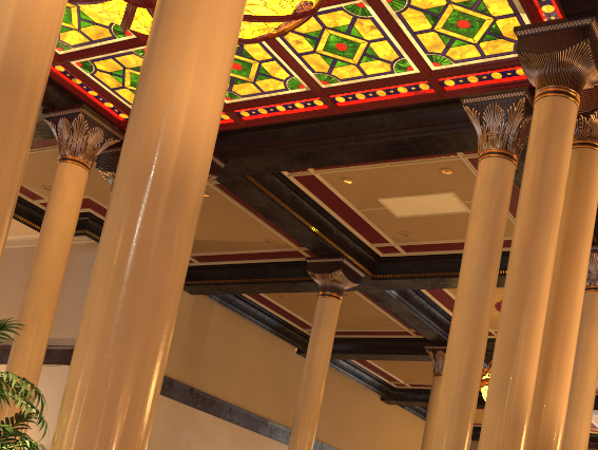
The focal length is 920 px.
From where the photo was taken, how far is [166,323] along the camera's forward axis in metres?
3.57

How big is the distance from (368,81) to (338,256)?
4183 millimetres

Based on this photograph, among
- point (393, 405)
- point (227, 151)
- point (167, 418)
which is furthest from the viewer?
point (393, 405)

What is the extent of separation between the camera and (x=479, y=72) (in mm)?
9002

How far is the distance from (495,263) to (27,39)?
585 centimetres

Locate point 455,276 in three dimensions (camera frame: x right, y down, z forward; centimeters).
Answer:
(225, 71, 1332)

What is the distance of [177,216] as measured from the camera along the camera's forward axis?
12.1ft

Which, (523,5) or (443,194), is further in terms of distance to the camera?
(443,194)

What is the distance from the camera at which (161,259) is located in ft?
11.8

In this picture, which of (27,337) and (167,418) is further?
(167,418)

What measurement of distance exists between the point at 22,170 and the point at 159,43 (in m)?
0.98

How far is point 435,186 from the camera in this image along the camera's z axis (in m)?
11.5

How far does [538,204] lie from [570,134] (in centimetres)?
67

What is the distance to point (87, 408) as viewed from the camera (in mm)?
3356

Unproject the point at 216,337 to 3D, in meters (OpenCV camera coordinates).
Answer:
(-1.51, 2.06, 17.14)

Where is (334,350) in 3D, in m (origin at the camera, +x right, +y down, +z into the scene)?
(0.74, 2.49, 18.60)

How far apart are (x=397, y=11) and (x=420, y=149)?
6.20 feet

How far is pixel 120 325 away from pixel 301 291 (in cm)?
1183

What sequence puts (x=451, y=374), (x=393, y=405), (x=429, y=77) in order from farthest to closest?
(x=393, y=405) → (x=429, y=77) → (x=451, y=374)

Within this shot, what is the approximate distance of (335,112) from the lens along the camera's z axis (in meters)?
10.2

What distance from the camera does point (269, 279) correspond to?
49.8 feet

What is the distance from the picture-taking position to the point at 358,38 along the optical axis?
9.05m

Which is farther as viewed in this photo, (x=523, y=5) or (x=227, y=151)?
(x=227, y=151)
